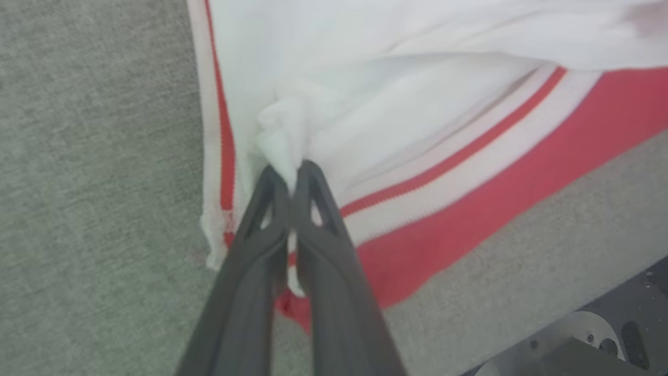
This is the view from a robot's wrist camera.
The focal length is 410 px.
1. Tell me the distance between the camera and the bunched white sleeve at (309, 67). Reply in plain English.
Close to 11.2 centimeters.
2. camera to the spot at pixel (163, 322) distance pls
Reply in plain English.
11.5 centimeters, roughly.
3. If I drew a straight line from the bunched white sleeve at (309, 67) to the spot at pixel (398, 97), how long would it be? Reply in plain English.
They're about 2.8 centimeters apart.
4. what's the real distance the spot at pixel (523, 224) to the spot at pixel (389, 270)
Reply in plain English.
It comes to 5.3 centimeters.
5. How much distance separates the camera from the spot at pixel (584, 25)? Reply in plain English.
12.8 centimeters or so.
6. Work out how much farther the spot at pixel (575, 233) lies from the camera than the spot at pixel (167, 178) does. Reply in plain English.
4.9 centimeters behind.
